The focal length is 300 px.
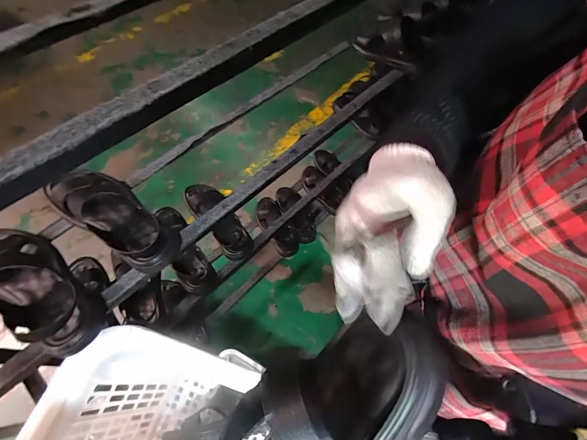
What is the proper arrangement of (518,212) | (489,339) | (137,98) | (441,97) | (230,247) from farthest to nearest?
(441,97), (230,247), (137,98), (489,339), (518,212)

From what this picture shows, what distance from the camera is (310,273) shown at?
1338mm

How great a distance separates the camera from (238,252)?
2.899 ft

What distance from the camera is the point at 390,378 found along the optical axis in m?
0.20

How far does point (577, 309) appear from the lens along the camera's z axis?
18.3 cm

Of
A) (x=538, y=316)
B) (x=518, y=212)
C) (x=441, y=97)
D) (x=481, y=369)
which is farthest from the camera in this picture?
(x=441, y=97)

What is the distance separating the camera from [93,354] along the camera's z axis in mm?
497

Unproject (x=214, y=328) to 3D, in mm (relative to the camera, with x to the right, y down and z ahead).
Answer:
(-306, 421, 1164)

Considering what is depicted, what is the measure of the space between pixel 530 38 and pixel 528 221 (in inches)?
47.84

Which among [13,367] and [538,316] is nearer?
[538,316]

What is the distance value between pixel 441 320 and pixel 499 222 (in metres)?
0.15

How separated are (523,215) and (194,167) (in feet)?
5.52

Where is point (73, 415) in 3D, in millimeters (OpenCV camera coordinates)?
(-368, 328, 503)

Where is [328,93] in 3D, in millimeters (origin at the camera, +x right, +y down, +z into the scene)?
(252, -913, 2169)

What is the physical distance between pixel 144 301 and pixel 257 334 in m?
0.52

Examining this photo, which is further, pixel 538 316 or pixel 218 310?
pixel 218 310

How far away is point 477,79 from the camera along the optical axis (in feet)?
3.49

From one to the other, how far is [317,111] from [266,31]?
1653 millimetres

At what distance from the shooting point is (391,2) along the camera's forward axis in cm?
94.9

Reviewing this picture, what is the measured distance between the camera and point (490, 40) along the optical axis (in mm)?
998

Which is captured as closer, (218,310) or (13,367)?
(13,367)

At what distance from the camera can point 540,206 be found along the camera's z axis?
0.17 m

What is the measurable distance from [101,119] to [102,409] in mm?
564
